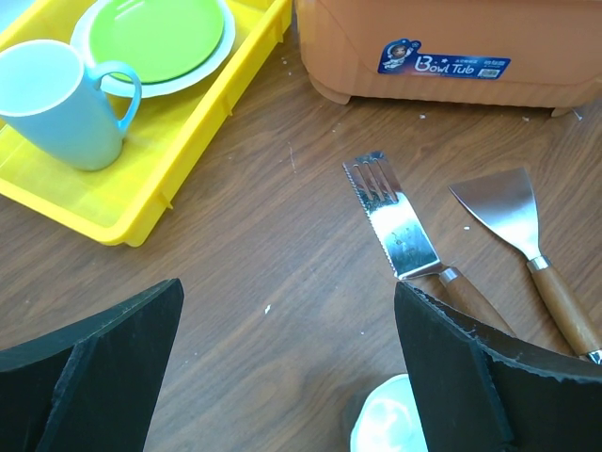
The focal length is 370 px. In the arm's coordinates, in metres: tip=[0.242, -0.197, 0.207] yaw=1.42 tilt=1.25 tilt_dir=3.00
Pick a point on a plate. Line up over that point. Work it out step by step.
Plate: pixel (164, 38)
Going straight down, the gripper lands at: (299, 343)
Offset right in the picture ≈ -0.153 m
Offset up in the picture ≈ 0.321 m
Picture right, in the arm's axes = (cos(yaw), sin(yaw)) = (cos(1.42), sin(1.42)) = (0.150, 0.989)
Picture up, in the arm's axes = (-sin(yaw), cos(yaw)) = (-0.989, 0.150)
Move = offset right × picture right + offset up × picture up = -0.153 × (0.150, 0.989) + 0.321 × (-0.989, 0.150) = (-0.340, -0.103) m
New position = tip + move = (0.242, -0.197) + (-0.340, -0.103) = (-0.098, -0.300) m
Distance to move = √((-0.340)² + (-0.103)²) = 0.355 m
Lined up before moving (within 0.02 m)? 0.355 ≥ 0.02, so no
